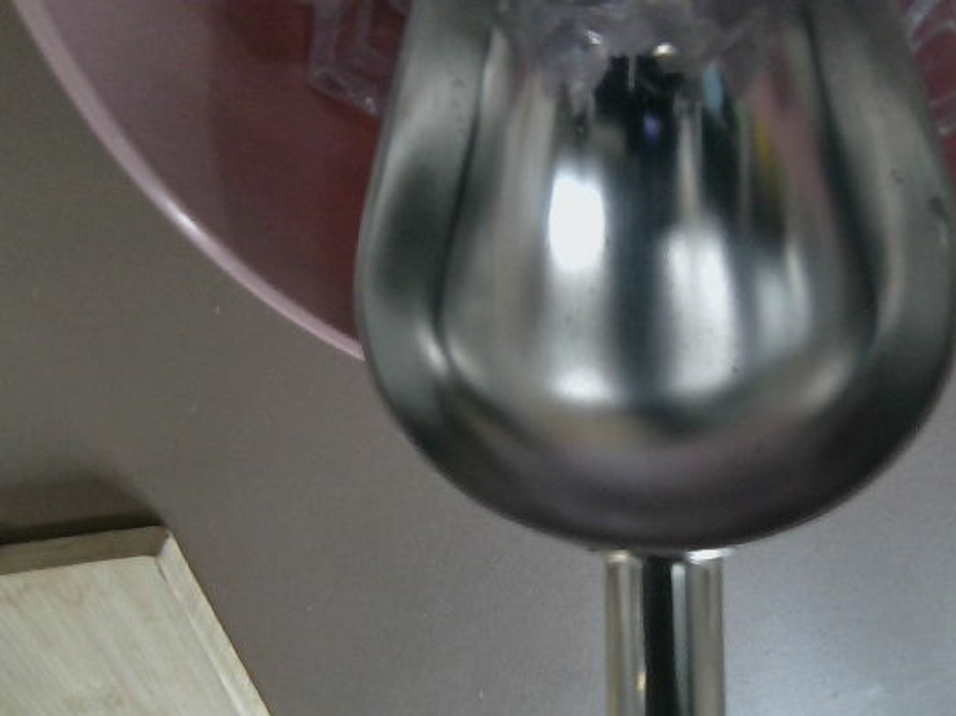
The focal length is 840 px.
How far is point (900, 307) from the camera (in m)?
0.130
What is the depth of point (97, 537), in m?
0.294
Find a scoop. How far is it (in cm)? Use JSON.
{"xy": [664, 287], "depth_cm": 12.2}
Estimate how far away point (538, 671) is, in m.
0.380
